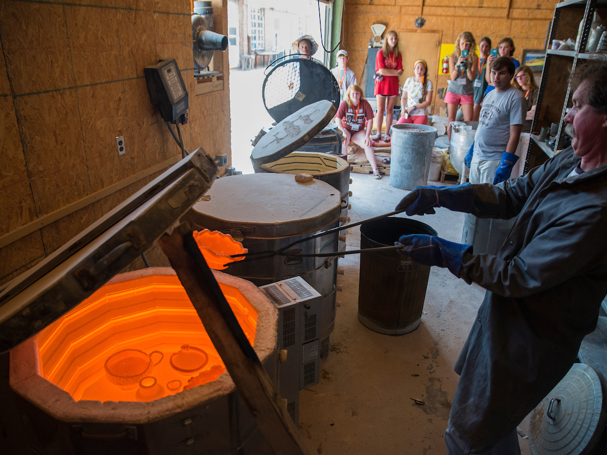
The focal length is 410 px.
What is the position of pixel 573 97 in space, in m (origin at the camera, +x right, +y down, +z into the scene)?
(1.11, -0.54, 1.69)

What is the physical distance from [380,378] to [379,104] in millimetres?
6469

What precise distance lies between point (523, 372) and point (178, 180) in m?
1.65

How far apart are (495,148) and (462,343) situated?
2.56 metres

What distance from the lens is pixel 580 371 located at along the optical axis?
237cm

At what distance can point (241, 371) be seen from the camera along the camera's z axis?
1.00 meters

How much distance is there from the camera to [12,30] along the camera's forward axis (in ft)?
5.54

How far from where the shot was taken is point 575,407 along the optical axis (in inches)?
88.1

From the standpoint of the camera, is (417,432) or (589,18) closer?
(417,432)

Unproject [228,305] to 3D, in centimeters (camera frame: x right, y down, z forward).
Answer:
(-18, 19, 101)

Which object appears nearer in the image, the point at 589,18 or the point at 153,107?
the point at 153,107

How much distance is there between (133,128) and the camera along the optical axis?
8.33 feet

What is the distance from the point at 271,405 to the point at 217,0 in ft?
11.5

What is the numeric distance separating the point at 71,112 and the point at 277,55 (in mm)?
10106

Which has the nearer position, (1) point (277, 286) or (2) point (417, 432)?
(1) point (277, 286)

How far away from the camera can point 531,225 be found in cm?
172

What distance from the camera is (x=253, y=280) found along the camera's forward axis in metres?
2.44

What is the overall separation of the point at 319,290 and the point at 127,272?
4.18 ft

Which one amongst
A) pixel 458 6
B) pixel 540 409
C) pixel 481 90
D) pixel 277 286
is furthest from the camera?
pixel 458 6

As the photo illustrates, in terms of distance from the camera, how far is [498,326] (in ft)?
5.87

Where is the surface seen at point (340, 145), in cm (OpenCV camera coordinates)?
(41, -92, 462)

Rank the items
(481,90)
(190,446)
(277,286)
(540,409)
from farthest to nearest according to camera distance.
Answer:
1. (481,90)
2. (540,409)
3. (277,286)
4. (190,446)

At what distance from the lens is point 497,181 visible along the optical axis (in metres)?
4.33
